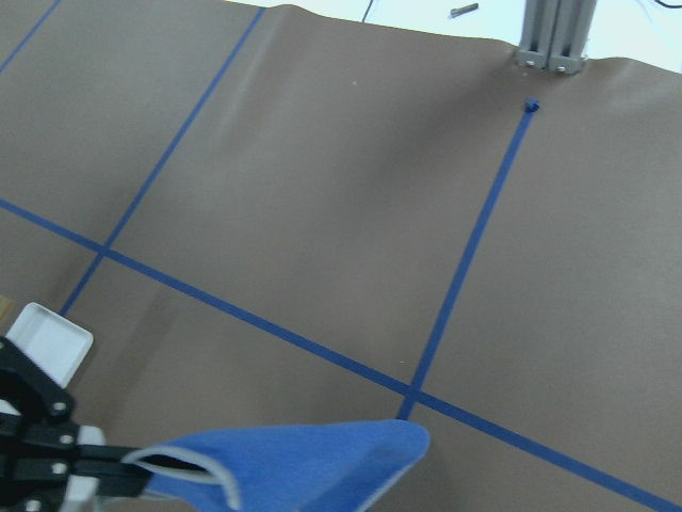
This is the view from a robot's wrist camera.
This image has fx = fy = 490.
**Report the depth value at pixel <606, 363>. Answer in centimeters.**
Close to 41.1 cm.

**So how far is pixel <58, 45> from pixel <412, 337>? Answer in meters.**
Around 0.730 m.

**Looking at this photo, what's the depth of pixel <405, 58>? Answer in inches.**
Maybe 23.4 in.

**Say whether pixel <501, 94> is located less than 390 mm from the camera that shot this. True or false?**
false

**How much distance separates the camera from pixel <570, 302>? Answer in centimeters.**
43.7 cm.

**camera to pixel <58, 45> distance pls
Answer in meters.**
Depth: 0.776 m.

